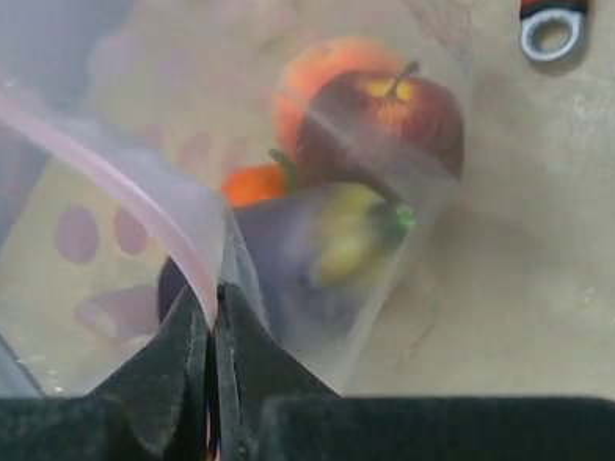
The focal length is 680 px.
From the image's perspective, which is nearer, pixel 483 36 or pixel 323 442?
pixel 323 442

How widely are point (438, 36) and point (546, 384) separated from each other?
207mm

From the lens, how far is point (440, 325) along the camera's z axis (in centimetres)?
38.0

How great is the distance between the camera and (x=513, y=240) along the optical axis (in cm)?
37.2

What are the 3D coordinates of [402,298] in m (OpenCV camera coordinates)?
(0.052, 0.038, 0.395)

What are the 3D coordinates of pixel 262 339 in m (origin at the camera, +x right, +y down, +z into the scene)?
(-0.007, 0.017, 0.106)

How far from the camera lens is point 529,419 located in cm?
3.6

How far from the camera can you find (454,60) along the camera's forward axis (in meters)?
0.410

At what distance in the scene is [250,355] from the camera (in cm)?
9.8

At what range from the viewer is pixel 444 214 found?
395mm

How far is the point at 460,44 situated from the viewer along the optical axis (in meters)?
0.413

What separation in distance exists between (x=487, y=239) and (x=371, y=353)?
0.295 ft

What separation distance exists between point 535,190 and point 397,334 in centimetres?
10.7

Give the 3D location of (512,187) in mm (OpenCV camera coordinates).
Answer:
(108, -24, 379)

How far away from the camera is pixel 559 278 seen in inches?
14.04

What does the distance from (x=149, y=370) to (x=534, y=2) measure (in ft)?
1.169

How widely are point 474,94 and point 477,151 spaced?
0.035 metres

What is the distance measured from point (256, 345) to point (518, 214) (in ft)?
0.975

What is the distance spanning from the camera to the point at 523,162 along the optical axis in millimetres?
380
